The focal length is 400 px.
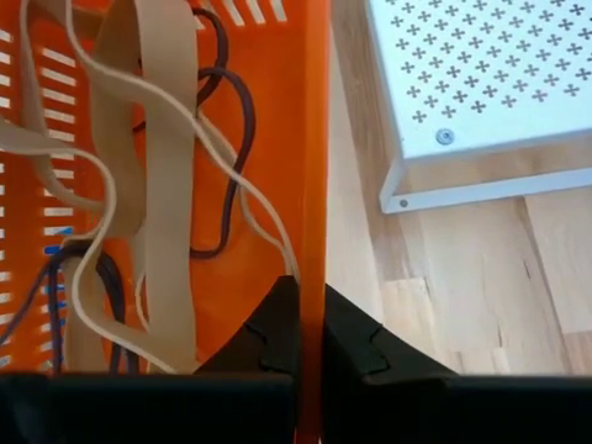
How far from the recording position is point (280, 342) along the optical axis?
67mm

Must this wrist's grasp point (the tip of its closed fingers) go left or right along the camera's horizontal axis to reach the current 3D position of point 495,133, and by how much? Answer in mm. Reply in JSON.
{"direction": "right", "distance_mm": 108}

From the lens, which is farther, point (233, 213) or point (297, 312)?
point (233, 213)

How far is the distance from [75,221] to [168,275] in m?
0.05

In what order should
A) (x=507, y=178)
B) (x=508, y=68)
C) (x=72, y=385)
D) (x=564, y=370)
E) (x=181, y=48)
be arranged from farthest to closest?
(x=507, y=178), (x=564, y=370), (x=508, y=68), (x=181, y=48), (x=72, y=385)

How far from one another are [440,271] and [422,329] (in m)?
0.05

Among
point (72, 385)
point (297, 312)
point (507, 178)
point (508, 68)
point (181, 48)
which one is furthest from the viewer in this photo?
point (507, 178)

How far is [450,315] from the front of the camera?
1.116 feet

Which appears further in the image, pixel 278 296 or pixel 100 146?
pixel 100 146

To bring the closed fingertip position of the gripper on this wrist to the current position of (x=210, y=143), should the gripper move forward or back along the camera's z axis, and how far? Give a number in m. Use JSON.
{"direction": "forward", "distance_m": 0.029}

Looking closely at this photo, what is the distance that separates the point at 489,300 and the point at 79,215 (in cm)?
31.5

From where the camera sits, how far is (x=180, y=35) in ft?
0.44

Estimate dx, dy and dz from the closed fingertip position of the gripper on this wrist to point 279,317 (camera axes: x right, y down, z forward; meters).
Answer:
(-0.005, -0.001, -0.032)

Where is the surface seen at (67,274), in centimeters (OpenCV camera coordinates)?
(-8.5, 1.9, 14.1)

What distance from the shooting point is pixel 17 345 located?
0.13 metres

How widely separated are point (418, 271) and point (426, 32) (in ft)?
0.62

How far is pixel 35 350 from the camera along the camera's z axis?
0.14m

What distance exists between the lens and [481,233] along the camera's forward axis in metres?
0.35

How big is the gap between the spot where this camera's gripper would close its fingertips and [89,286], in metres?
0.08

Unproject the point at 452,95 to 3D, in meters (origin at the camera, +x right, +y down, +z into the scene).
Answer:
(0.089, -0.072, 0.237)

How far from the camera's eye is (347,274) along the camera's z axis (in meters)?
0.35

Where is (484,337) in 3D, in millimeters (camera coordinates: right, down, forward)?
(151, 93, 334)

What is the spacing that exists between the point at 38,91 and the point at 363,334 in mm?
144

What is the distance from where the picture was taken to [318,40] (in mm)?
79

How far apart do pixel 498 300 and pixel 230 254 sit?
0.896 feet

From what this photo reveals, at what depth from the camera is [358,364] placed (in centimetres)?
6.2

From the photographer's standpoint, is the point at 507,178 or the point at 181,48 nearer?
the point at 181,48
